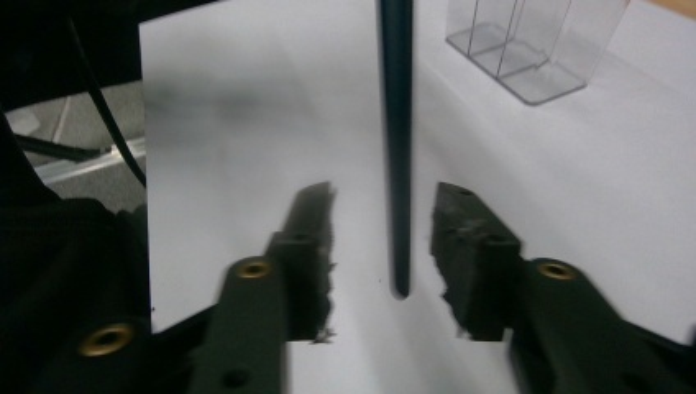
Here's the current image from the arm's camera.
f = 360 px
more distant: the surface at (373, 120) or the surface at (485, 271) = surface at (373, 120)
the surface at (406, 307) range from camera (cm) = 18.9
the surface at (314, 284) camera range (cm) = 8.0
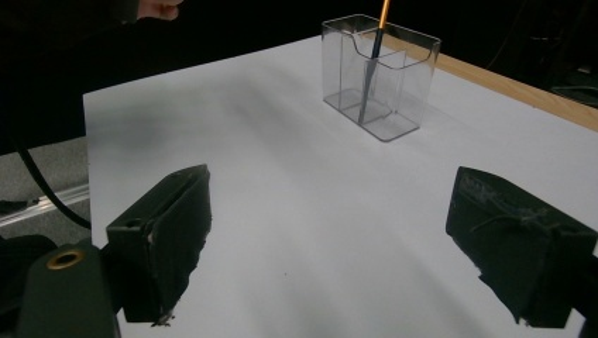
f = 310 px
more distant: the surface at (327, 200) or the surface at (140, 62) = surface at (140, 62)
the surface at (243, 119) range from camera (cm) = 39.5
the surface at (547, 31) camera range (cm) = 133.4
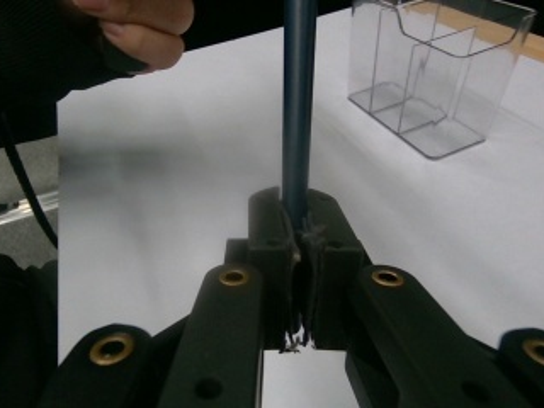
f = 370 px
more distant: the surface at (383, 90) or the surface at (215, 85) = surface at (215, 85)
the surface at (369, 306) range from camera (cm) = 6.6
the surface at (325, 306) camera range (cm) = 7.8
